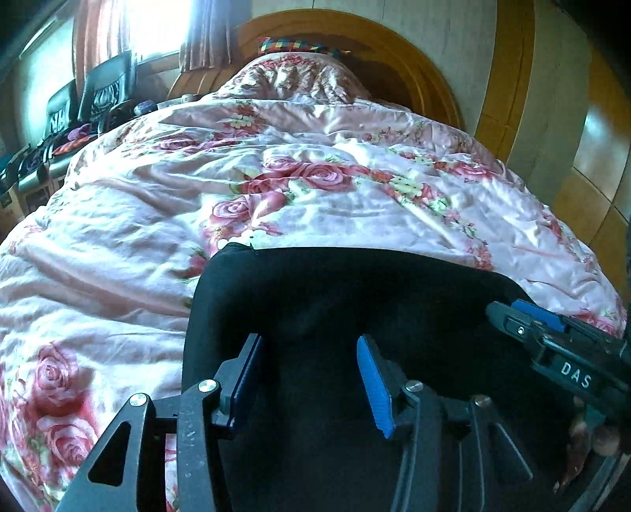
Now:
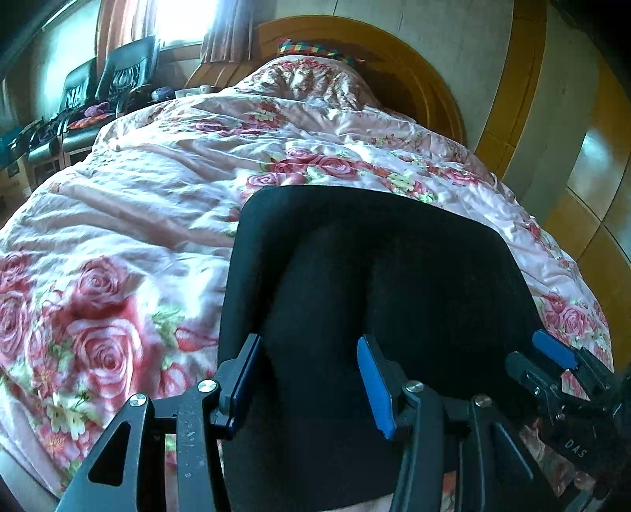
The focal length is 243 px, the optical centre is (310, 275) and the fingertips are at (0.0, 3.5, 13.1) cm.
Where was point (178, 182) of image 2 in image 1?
[129, 225]
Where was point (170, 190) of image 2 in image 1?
[120, 239]
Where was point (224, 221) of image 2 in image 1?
[182, 278]
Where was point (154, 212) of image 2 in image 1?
[100, 277]
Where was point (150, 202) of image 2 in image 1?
[96, 263]
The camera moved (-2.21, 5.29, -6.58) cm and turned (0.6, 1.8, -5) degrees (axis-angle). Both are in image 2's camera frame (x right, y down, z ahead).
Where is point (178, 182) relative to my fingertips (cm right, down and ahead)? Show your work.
Match in image 1: (129, 225)
Lens distortion: too large to triangulate
Estimated depth ≈ 26.0 cm
Right of the camera ≈ -16.9 cm
Down from the camera ≈ -11.9 cm
From the fingertips = (right, down, depth) − fingertips = (-16.9, -11.9, 26.0) − (0.0, 3.5, 13.1) = (-16.9, -15.4, 12.9) cm
Between the fingers? no
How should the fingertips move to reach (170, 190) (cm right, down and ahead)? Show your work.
Match in image 1: (120, 239)
Lens distortion: too large to triangulate
Estimated depth ≈ 24.8 cm
Right of the camera ≈ -17.1 cm
Down from the camera ≈ -10.4 cm
From the fingertips = (right, down, depth) − fingertips = (-17.1, -10.4, 24.8) − (0.0, 3.5, 13.1) = (-17.1, -13.9, 11.7) cm
Between the fingers? no
